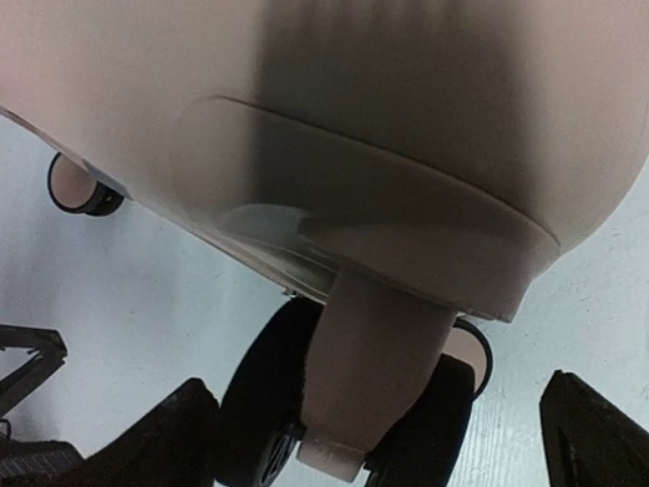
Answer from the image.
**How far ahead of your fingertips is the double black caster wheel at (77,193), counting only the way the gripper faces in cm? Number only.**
18.0

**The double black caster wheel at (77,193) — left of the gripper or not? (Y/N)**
Y

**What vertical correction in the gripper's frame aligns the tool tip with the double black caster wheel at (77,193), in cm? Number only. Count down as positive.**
3.4

